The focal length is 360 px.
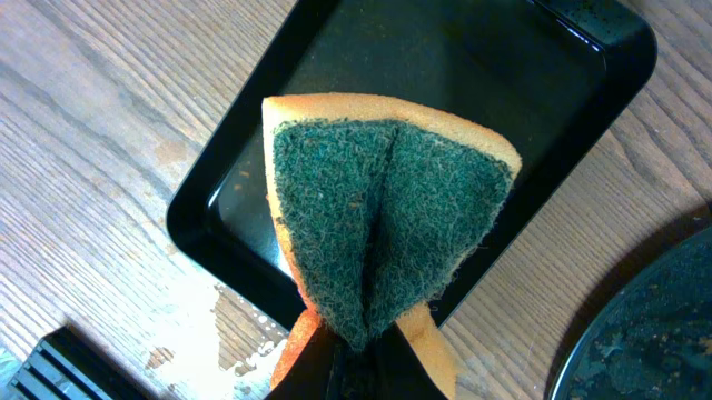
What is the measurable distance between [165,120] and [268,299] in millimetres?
155

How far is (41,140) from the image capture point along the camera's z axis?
28.3cm

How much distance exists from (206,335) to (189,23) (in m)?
0.24

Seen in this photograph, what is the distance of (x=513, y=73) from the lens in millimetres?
238

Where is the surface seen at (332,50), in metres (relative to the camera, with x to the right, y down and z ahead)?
(-0.018, -0.104, 0.249)

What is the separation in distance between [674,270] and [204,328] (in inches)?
13.51

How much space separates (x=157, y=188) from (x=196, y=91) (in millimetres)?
80

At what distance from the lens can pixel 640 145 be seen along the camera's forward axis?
0.24 metres

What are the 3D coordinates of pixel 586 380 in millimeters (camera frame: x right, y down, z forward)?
(163, 128, 255)

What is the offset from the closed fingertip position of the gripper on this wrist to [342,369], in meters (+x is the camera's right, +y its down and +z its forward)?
(-0.002, 0.001, -0.022)

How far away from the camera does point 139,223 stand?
283 millimetres

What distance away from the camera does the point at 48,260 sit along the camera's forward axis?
29.6 centimetres

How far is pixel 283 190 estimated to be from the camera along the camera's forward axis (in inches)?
2.62

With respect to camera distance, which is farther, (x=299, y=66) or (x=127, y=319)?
(x=127, y=319)

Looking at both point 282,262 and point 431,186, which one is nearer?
point 431,186

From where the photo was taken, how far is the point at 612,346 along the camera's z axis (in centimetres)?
25.0

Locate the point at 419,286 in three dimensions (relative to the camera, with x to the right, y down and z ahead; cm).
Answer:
(1.2, 1.7, 7.1)

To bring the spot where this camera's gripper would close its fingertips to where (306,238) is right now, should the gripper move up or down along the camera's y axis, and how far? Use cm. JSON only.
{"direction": "up", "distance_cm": 2.7}

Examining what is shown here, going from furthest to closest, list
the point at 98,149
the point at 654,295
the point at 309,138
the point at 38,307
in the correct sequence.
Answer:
the point at 38,307 → the point at 98,149 → the point at 654,295 → the point at 309,138

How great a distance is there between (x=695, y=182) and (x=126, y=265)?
0.42 meters

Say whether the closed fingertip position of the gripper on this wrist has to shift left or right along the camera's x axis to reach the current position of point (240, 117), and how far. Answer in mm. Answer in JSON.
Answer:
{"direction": "left", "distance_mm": 76}

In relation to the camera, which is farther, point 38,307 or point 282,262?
point 38,307

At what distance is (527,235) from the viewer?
0.25 metres

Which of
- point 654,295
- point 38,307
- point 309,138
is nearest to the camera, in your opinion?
point 309,138

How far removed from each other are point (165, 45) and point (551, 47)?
27.0 centimetres

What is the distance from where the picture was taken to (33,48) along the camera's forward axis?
27.5cm

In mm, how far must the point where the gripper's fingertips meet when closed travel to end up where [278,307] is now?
170
